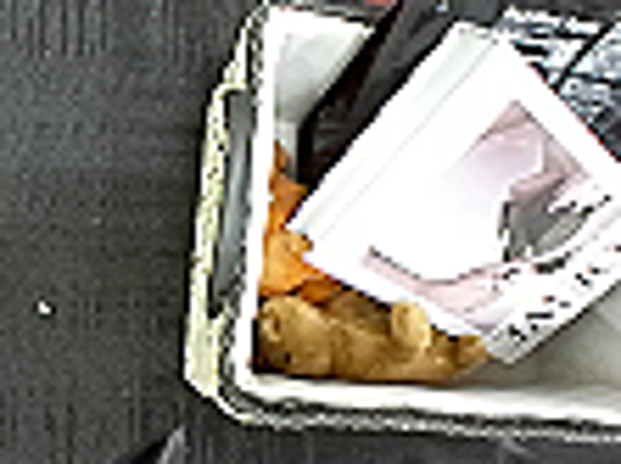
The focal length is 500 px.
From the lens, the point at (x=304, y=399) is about 11.9 inches away.
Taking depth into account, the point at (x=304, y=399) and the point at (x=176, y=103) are 12.5 inches apart.
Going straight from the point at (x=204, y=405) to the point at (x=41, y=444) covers 5.5 inches.
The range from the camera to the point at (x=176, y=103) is 19.0 inches.
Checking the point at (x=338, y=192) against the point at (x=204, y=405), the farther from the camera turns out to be the point at (x=204, y=405).
